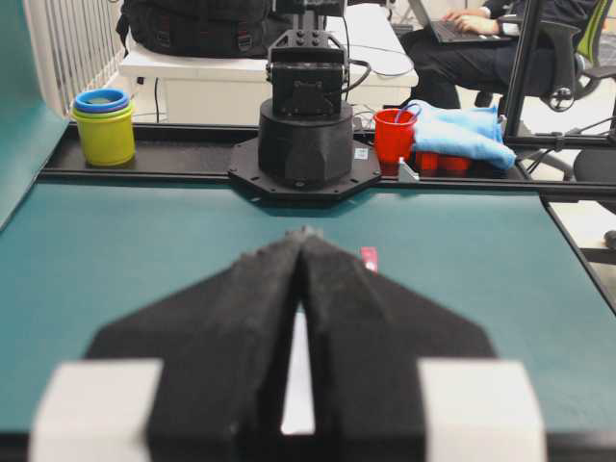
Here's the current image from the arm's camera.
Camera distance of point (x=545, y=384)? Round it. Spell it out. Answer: Fifty-one centimetres
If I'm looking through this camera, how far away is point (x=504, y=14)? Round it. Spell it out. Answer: Two hundred eight centimetres
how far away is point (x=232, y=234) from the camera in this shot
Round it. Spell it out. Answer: Sixty-seven centimetres
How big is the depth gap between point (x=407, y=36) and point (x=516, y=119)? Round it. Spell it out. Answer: One hundred twenty-two centimetres
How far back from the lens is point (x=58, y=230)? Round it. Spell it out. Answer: Sixty-seven centimetres
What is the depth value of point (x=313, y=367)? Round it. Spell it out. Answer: Eight centimetres
